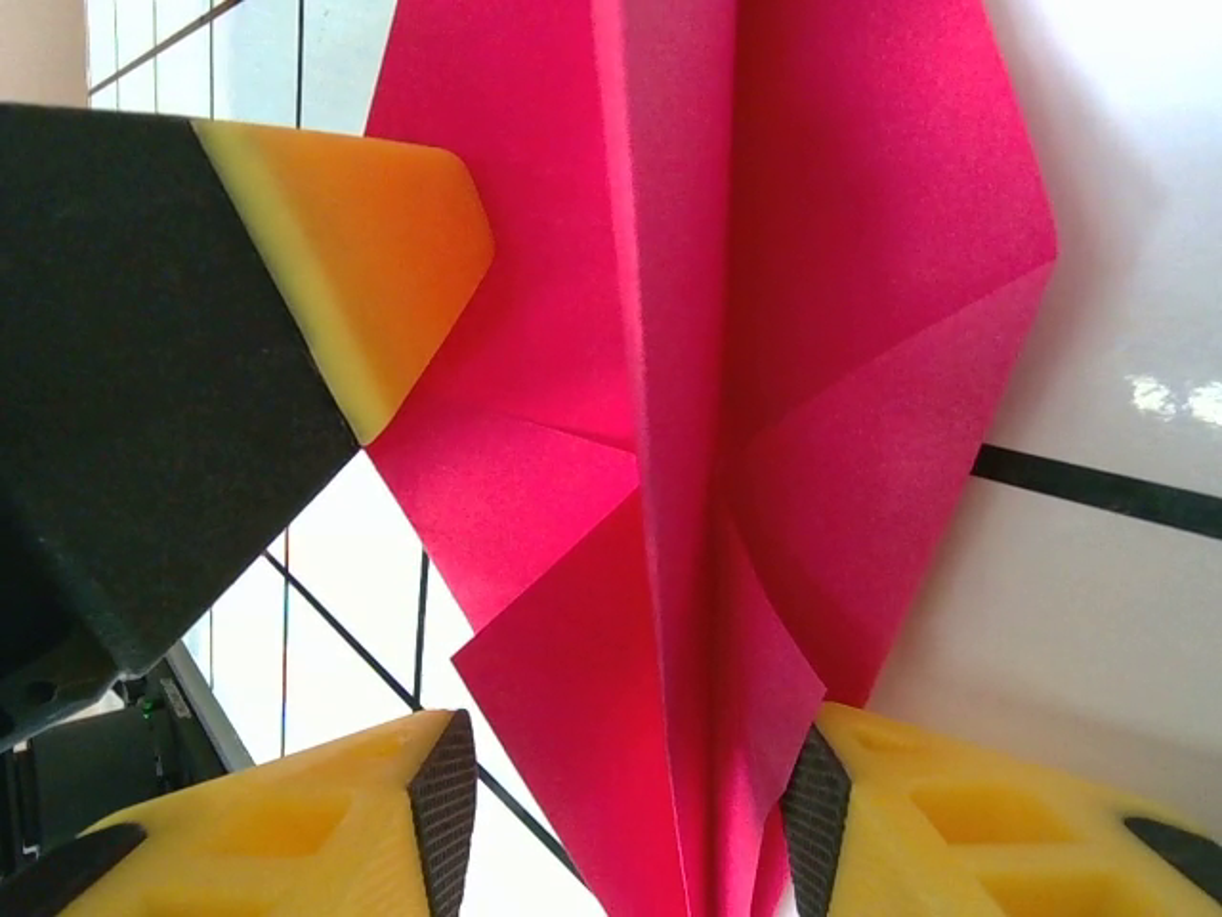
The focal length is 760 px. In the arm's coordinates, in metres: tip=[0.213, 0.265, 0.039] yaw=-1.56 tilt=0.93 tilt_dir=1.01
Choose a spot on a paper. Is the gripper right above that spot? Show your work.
Paper: at (749, 367)
Where the gripper would land: (700, 719)
Error right in the image ≈ 0.006 m
Error up in the image ≈ 0.048 m
Image right, in the arm's axes = (cos(yaw), sin(yaw)) = (cos(-1.56), sin(-1.56)) = (0.011, -1.000)
Image up, in the arm's axes = (-sin(yaw), cos(yaw)) = (1.000, 0.011)
Move = error right * image right + error up * image up = 0.006 * (0.011, -1.000) + 0.048 * (1.000, 0.011) = (0.048, -0.005) m
Goal = tip + move = (0.213, 0.265) + (0.048, -0.005) = (0.261, 0.260) m
Distance to move = sqrt(0.048^2 + (-0.005)^2) = 0.048 m
Lined up (within 0.02 m)? 0.048 >= 0.02, so no
